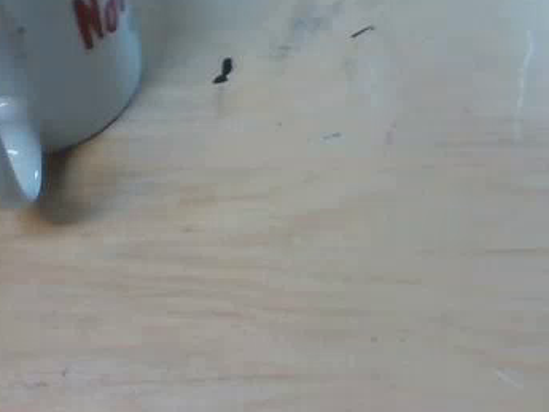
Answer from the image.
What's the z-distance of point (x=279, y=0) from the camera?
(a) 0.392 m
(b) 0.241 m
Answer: a
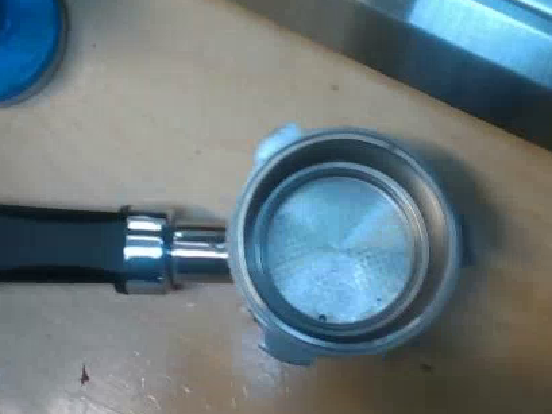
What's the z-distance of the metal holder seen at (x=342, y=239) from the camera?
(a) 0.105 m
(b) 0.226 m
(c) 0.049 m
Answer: b
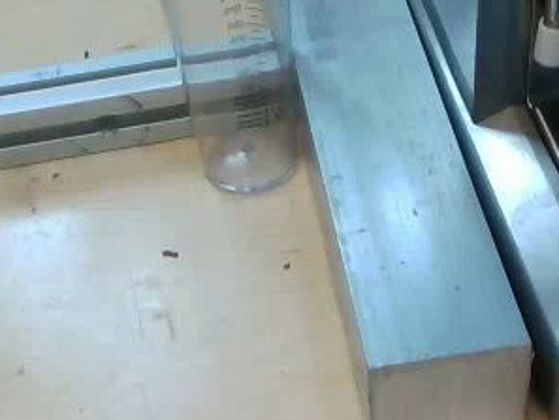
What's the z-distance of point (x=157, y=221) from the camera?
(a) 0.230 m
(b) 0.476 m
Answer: b
